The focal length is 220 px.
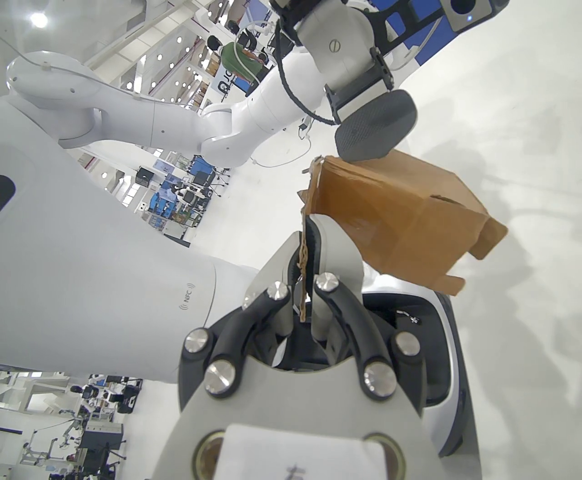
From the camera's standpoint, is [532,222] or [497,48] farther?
[497,48]

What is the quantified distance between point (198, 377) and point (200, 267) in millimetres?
313

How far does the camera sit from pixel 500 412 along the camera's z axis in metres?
0.19

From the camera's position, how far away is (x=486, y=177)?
29.3 cm

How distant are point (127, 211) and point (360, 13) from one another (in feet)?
1.16

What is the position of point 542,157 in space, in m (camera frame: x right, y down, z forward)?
(0.293, -0.088, 0.248)

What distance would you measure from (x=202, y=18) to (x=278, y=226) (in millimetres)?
5419

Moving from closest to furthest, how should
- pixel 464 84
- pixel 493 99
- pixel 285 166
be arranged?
pixel 493 99
pixel 464 84
pixel 285 166

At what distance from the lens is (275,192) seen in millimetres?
2797

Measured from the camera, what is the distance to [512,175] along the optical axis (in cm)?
26.8

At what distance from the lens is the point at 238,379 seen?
0.06 metres

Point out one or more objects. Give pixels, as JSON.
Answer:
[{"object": "carton", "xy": [400, 219]}]

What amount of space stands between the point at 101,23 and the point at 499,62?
6.25 meters

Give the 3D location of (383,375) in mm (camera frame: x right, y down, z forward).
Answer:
(22, 37, 55)

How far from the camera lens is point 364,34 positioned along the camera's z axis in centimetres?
15.5

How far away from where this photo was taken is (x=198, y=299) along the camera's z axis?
311 millimetres

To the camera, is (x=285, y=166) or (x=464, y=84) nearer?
(x=464, y=84)

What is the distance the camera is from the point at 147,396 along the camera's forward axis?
348.7 cm
